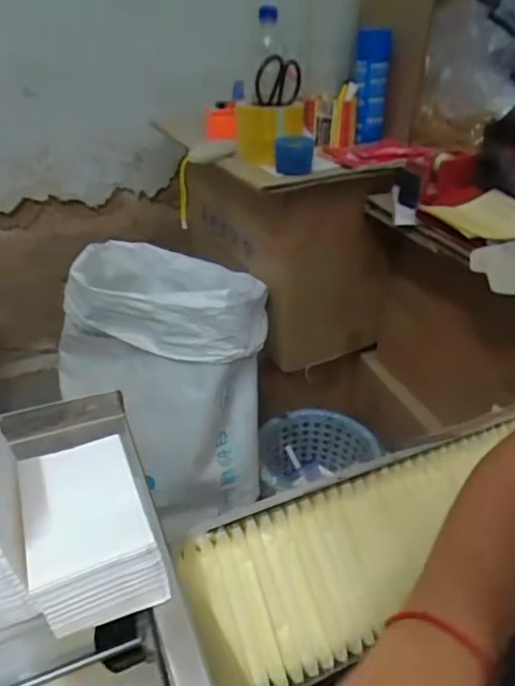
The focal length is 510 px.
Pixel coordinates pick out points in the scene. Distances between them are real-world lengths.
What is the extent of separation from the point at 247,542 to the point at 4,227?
1310 mm

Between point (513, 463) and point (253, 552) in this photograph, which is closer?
point (513, 463)

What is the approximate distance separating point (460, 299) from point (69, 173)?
1045 mm

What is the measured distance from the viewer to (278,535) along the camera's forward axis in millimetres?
403

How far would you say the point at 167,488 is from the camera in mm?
899

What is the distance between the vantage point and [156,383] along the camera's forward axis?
0.83 metres

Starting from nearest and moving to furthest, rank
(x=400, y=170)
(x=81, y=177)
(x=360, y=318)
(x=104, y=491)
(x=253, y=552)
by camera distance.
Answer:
(x=104, y=491) → (x=253, y=552) → (x=400, y=170) → (x=360, y=318) → (x=81, y=177)

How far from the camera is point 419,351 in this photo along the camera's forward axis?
1038mm

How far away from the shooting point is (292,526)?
40.8 cm

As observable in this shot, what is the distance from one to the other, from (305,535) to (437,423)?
0.66m

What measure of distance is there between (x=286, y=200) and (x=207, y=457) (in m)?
0.46

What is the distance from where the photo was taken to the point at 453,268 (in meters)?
0.77

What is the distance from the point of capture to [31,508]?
12.02 inches

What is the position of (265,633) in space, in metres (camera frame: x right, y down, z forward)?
(0.006, 0.217, 0.380)

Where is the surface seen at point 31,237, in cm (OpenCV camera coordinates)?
(-64.2, -29.9, 144.2)

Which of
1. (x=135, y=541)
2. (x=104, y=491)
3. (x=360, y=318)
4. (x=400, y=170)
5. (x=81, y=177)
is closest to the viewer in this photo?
(x=135, y=541)

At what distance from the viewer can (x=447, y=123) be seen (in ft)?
3.29

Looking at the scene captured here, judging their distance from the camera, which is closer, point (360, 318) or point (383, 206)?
point (383, 206)

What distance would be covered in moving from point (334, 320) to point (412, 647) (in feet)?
2.88

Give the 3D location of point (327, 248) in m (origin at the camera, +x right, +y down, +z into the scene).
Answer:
(0.131, -0.177, 0.956)

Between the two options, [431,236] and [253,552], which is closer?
[253,552]

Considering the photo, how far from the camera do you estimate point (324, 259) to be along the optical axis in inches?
38.39

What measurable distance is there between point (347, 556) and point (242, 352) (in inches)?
17.54
